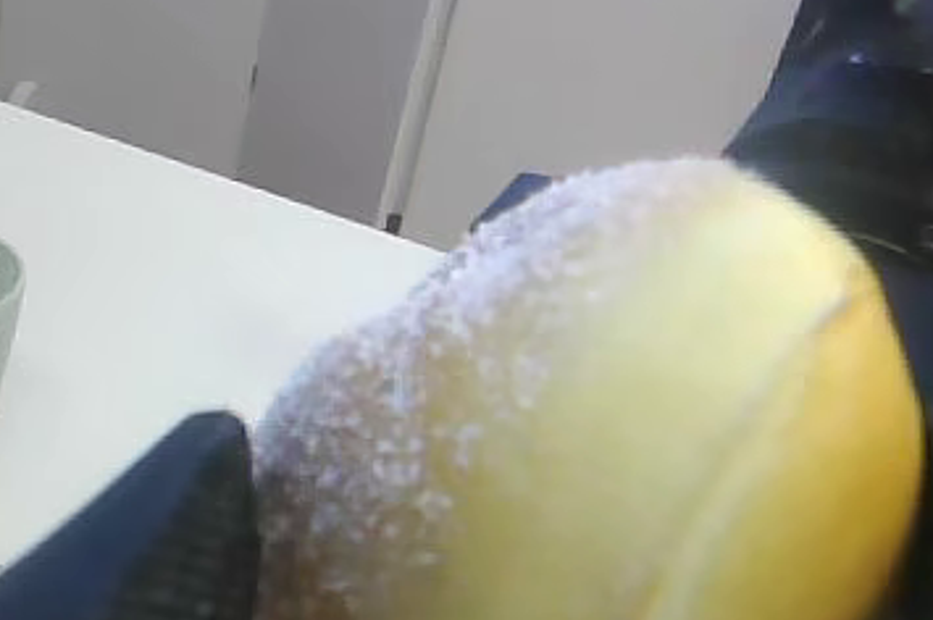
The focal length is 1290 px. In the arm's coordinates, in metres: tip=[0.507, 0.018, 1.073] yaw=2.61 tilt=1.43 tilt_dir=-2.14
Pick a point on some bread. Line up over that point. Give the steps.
Bread: at (608, 500)
Spot straight below the gripper: (578, 505)
Error right in the image ≈ -0.004 m
Error up in the image ≈ -0.020 m
Image right, in the arm's axes = (cos(yaw), sin(yaw)) = (cos(2.61), sin(2.61)) = (-0.862, 0.507)
Image up, in the arm's axes = (-sin(yaw), cos(yaw)) = (-0.507, -0.862)
Move = error right × image right + error up × image up = -0.004 × (-0.862, 0.507) + (-0.020) × (-0.507, -0.862) = (0.014, 0.015) m
New position = tip + move = (0.507, 0.018) + (0.014, 0.015) = (0.521, 0.033) m
Distance to move = √(0.014² + 0.015²) = 0.021 m
Already lined up (within 0.02 m)? 0.021 ≥ 0.02, so no
